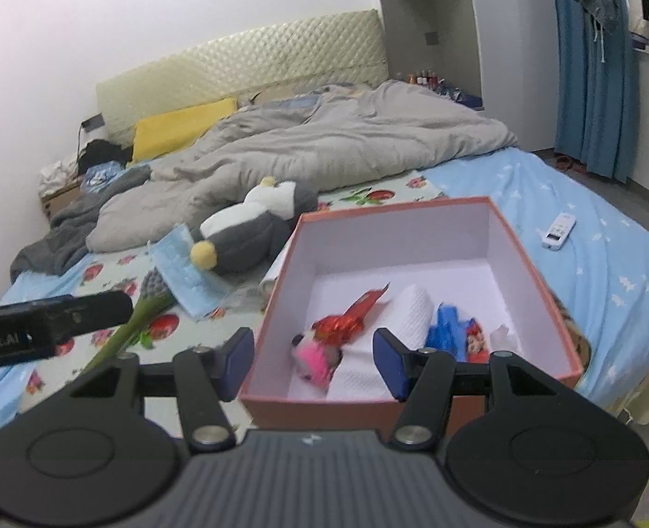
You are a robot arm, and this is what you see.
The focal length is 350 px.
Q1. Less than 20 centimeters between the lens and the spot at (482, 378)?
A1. yep

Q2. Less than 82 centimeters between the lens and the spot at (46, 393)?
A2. yep

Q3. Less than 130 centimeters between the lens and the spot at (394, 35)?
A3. nope

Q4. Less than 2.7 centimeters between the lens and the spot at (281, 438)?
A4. nope

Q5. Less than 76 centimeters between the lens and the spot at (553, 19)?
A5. nope

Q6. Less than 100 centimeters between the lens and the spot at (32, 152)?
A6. nope

